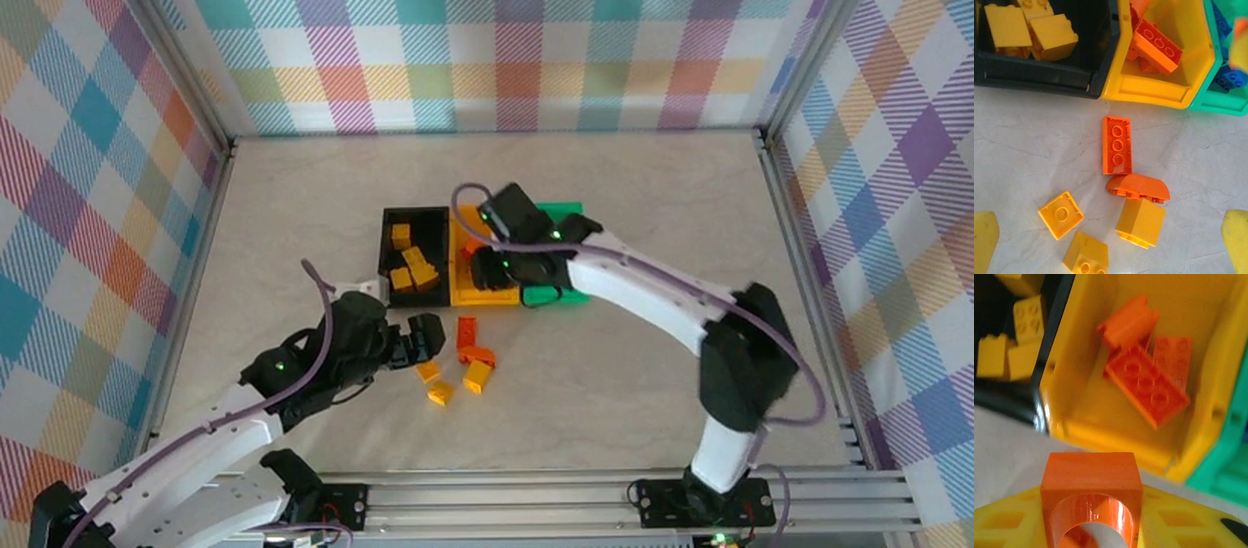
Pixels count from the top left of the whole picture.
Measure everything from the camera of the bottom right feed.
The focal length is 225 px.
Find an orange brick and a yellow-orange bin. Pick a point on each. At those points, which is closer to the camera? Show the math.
Orange brick: at (1090, 476), depth ≈ 7.4 cm
Yellow-orange bin: at (1107, 439), depth ≈ 18.2 cm
Comparison: 7.4 < 18.2
Closer to the camera: orange brick
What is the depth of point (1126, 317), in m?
0.174
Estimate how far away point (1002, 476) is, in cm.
25.7
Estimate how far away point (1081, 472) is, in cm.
7.6
